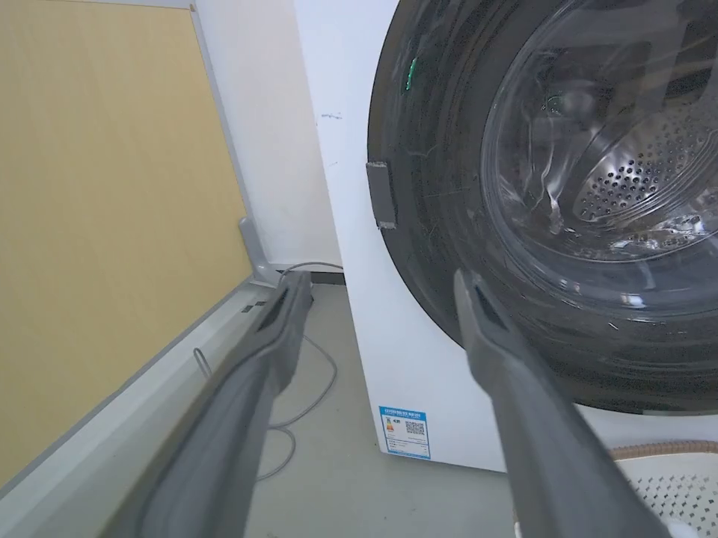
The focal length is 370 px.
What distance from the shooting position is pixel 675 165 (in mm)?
304

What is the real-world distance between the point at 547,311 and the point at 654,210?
14.2cm

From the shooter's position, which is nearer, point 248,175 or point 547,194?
point 547,194

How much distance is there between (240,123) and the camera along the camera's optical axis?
0.989 meters

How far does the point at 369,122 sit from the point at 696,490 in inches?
22.17

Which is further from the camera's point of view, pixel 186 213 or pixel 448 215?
pixel 186 213

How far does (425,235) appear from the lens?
343mm

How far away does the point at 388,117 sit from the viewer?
0.978 feet

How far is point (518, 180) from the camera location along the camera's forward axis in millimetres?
346

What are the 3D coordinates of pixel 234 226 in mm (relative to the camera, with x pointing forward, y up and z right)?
(1065, 122, -351)

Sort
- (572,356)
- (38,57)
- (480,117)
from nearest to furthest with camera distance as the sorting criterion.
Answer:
1. (480,117)
2. (572,356)
3. (38,57)

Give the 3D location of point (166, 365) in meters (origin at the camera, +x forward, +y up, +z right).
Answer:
(0.909, -0.230, -0.456)

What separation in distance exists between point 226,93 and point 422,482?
3.225ft

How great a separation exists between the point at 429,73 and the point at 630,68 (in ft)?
0.558

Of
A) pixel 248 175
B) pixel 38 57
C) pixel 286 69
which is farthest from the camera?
pixel 248 175

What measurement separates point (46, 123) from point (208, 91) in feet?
1.286

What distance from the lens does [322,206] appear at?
1.040 m

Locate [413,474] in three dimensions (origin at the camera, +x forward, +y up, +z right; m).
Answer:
(0.590, -0.332, 0.087)

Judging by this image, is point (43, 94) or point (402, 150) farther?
point (43, 94)

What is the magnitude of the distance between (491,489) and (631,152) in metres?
0.501

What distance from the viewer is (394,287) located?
16.48 inches

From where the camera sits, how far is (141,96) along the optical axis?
773mm

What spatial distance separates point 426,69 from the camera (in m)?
0.272
